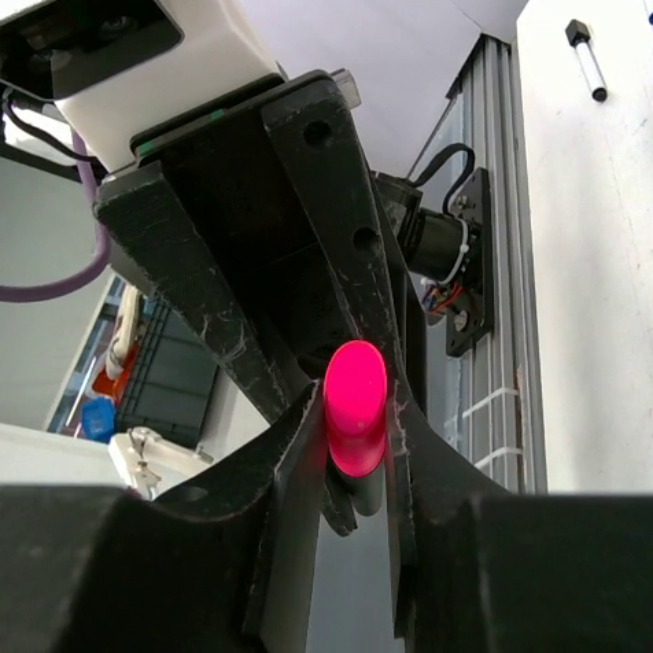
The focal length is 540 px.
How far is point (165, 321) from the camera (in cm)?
238.0
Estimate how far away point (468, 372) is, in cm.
47.4
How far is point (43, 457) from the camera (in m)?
2.22
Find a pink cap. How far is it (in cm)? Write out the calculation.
Location: (354, 395)
Opposite edges: (355, 340), (355, 476)
Apparent size = 476 - 340 = 136 px
True size ≈ 3.5 cm
Distance from the camera = focal length · true size / apparent size = 540 · 3.5 / 136 = 13.9 cm
